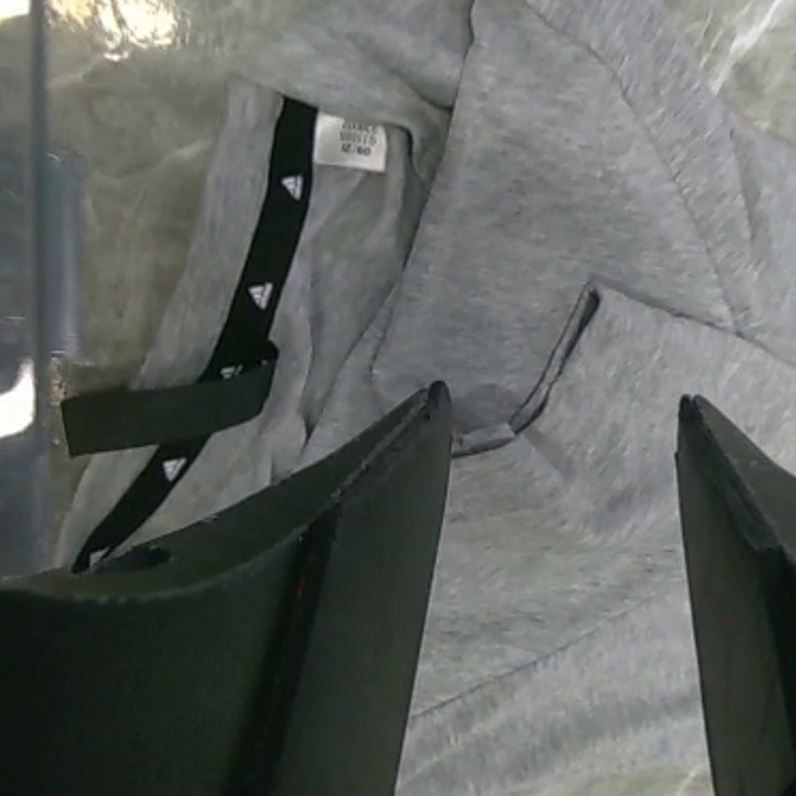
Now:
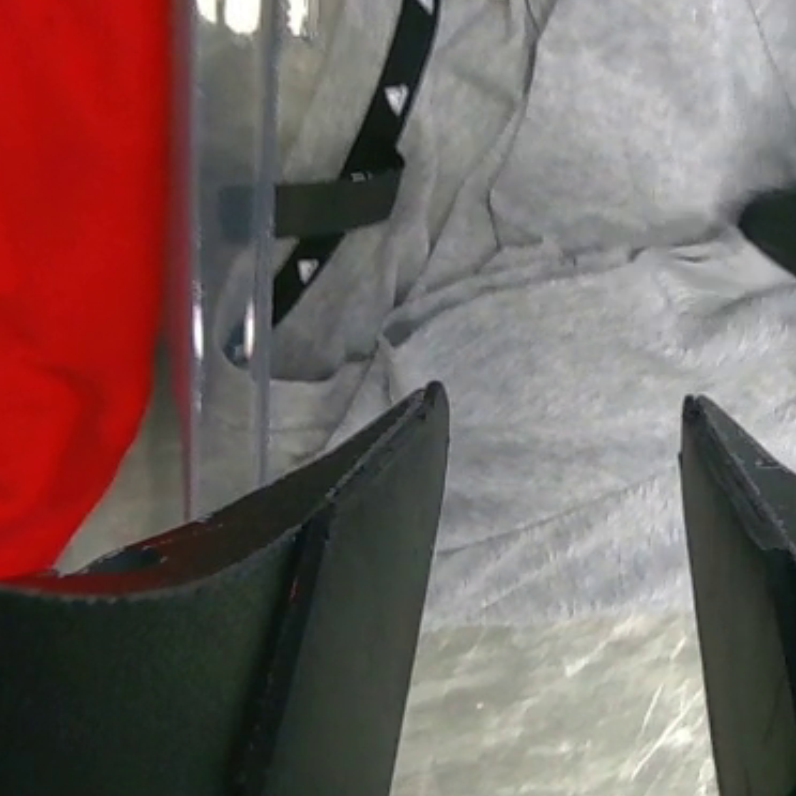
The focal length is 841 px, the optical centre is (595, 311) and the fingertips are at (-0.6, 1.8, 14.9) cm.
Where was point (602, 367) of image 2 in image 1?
[501, 543]
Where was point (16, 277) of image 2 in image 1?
out of view
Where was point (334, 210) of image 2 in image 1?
[200, 410]
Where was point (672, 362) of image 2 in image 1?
[574, 538]
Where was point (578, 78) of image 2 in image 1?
[463, 246]
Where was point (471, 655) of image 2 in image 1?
out of view
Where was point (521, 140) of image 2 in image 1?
[399, 313]
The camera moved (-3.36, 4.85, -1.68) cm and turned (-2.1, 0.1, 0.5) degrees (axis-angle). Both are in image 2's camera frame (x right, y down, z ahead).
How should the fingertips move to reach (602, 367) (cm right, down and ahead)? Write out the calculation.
Same point in image 1: (501, 543)
Lens distortion: small
With the camera's turn undone = (501, 543) rotated by (2.1, -0.1, -0.5) degrees = (502, 511)
Parallax in y = 511 - 367 = 144 px
Pixels from centre = 511 - 311 = 200 px
Depth = (focal length * move down - pixels from centre * move ahead) / parallax = (841 * 4.85 - 200 * (-1.68)) / 144 = (4078.85 - (-336)) / 144 = 4414.85 / 144 = 30.7 cm
Right of the camera = (x - centre x) * depth / focal length = (602 - 595) * 30.7 / 841 = 0.3 cm
Down from the camera = (y - centre y) * depth / focal length = (367 - 311) * 30.7 / 841 = 2.0 cm
From the fingertips = (right, down, depth) - fingertips = (0.3, 2.0, 30.7) - (-0.6, 1.8, 14.9) = (0.9, 0.2, 15.8) cm
Is that point where the fingertips would close? no
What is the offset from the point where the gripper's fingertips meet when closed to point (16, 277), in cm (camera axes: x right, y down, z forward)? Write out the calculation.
Same point in image 1: out of view, so can't triangulate
Depth by eye: about 18.8 cm
Right of the camera: about -13.2 cm
Down from the camera: about -0.8 cm
From the fingertips = (right, down, depth) - fingertips = (-13.2, -0.8, 18.8) - (-0.6, 1.8, 14.9) = (-12.6, -2.6, 3.9) cm
Is that point where the fingertips would close? no
